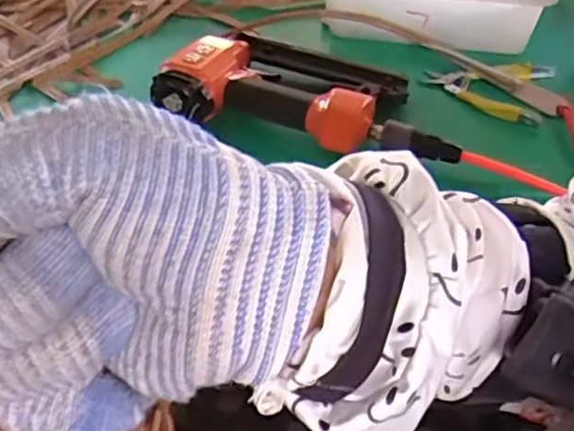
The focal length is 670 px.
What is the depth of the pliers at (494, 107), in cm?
71.8
